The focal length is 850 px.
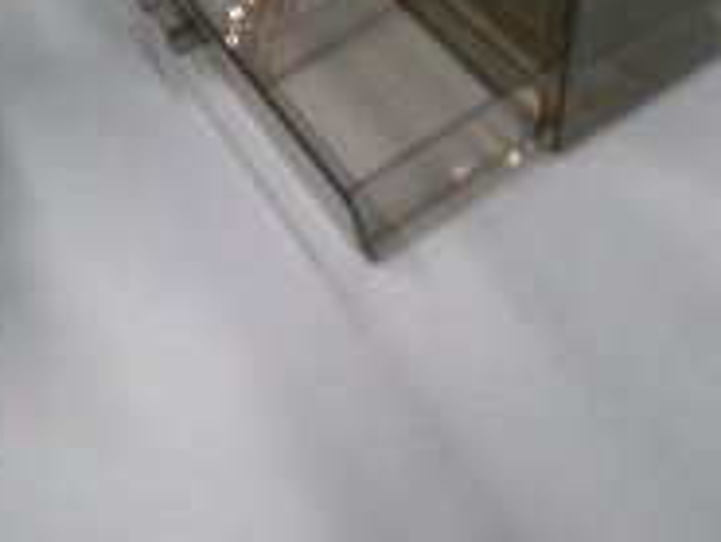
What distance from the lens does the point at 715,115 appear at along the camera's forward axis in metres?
0.25

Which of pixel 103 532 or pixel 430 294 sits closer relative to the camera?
pixel 103 532

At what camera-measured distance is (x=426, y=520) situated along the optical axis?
0.675 ft

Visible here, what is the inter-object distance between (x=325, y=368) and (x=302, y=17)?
135 millimetres

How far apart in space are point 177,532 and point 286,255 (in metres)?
0.08

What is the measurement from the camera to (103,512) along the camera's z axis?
0.22m

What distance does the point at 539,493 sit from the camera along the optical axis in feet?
0.68

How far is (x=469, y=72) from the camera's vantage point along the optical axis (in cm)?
27.2

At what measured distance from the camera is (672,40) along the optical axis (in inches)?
9.55

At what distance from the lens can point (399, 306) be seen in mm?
236

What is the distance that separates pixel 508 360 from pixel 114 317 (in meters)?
0.11

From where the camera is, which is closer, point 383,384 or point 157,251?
point 383,384

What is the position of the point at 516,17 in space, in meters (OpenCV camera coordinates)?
(0.043, -0.070, 0.233)

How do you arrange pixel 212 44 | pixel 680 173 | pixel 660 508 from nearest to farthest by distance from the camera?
pixel 660 508 → pixel 680 173 → pixel 212 44

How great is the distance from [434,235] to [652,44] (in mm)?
80

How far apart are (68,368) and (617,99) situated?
17.6 centimetres

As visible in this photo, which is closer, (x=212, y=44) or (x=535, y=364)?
(x=535, y=364)

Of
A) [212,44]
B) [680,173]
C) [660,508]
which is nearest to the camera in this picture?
[660,508]

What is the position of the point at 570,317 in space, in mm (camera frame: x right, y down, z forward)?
(55, 12, 228)

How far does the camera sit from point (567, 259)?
0.24 meters

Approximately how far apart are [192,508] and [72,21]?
0.20 metres

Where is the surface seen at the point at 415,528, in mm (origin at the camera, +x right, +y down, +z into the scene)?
(13, 61, 205)

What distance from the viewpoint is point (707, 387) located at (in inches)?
8.41
